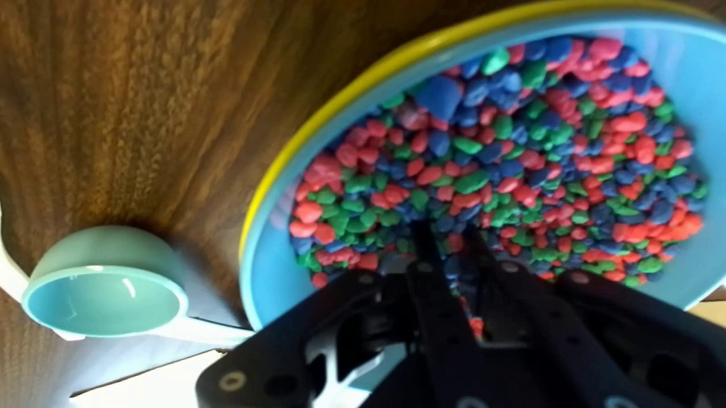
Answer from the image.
From where the camera stands, is point column 454, row 326 or the beans at column 544, row 165 closer?
1. point column 454, row 326 2. the beans at column 544, row 165
1. point column 454, row 326
How far apart, point to point, are the beans at column 544, row 165 and point column 180, row 242?
1. 364mm 2. 172mm
2. 172mm
What's the depth of point column 643, row 360 in this frame?
1. 62mm 2. 103mm
2. 103mm
If you measured from the camera, would point column 180, row 242 or point column 695, row 43 be closer?
1. point column 695, row 43 2. point column 180, row 242
1. point column 695, row 43
How far away from the viewer does point column 494, row 330 sit?
1. 66mm 2. 35mm 3. 125mm
3. 125mm
Estimate how far from the lens point column 157, row 203 is.
1. 126mm 2. 191mm
2. 191mm
